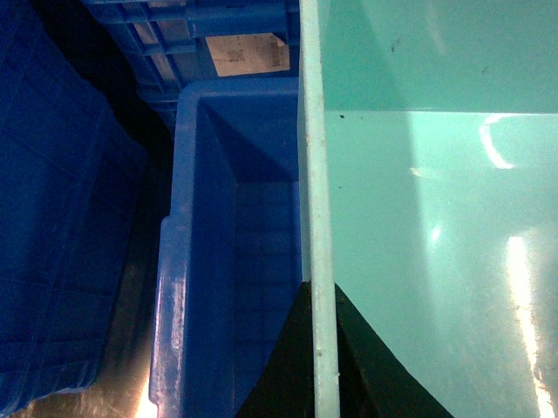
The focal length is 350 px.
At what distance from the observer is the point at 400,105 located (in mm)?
176

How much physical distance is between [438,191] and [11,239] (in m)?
0.372

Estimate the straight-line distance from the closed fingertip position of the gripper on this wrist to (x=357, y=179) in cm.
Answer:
8.4

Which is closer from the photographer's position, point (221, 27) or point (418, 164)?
point (418, 164)

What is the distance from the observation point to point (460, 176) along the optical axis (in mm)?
175

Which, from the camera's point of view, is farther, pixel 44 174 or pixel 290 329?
pixel 44 174

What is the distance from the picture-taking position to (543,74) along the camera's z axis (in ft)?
0.521

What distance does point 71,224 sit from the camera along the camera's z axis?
41.4 cm

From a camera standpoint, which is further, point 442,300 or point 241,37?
point 241,37

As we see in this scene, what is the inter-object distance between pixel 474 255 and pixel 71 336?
0.460 meters

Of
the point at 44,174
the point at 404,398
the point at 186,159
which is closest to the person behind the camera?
the point at 404,398

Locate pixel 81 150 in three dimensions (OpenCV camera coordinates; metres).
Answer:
(-0.255, -0.083, 0.435)

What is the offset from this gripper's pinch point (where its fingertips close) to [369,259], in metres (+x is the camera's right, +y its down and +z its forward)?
(0.029, -0.003, 0.062)

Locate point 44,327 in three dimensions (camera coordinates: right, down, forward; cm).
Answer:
(-26.1, 11.9, 37.5)

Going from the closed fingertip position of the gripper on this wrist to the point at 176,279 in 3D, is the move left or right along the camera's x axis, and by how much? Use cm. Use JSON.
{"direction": "left", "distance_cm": 8.2}

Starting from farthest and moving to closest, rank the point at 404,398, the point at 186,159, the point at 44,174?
the point at 44,174, the point at 186,159, the point at 404,398

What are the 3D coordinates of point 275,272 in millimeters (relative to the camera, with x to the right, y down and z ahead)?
(-14, 69, 440)

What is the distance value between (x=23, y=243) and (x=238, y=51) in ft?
0.947

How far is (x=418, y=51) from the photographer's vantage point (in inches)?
5.63

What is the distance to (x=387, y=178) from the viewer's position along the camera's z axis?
17.1 centimetres

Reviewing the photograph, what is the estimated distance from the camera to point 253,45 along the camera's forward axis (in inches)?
13.82

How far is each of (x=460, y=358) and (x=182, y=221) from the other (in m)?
0.188

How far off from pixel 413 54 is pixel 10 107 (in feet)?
1.220

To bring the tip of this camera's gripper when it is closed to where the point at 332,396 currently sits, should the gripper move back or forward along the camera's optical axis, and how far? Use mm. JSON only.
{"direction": "back", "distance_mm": 35}

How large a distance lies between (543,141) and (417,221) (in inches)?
3.24

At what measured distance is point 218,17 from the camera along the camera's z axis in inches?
12.76

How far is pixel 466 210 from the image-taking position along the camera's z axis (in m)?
0.172
